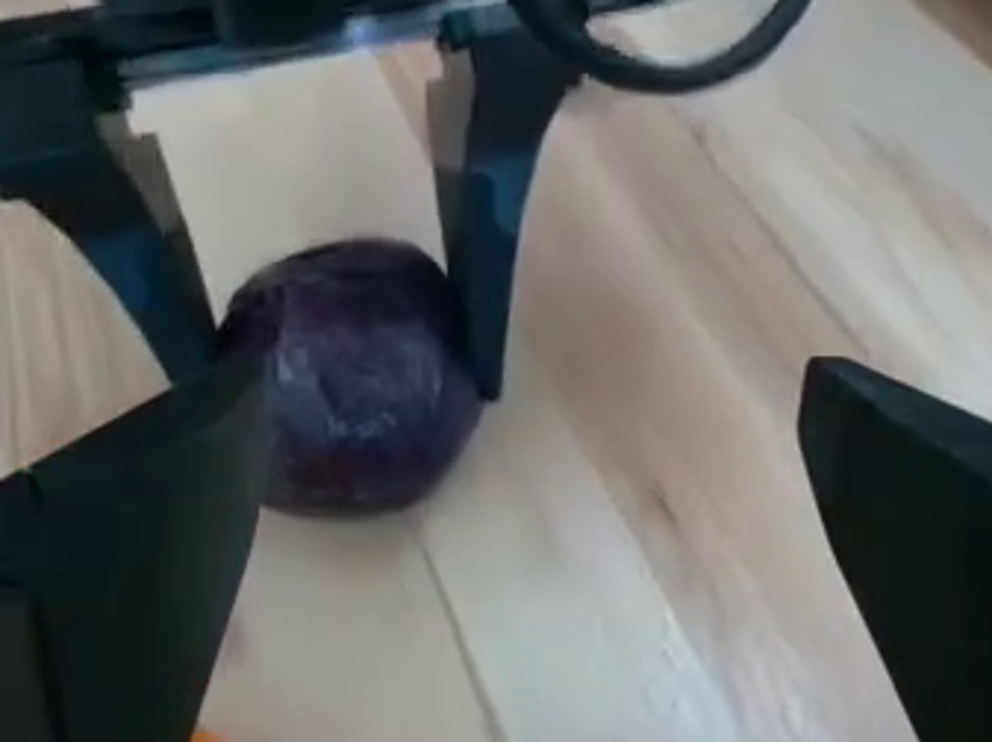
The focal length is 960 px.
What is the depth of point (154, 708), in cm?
7.7
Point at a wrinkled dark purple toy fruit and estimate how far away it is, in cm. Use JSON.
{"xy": [345, 313], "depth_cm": 19.0}
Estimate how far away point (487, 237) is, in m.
0.19
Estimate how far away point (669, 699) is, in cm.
19.2
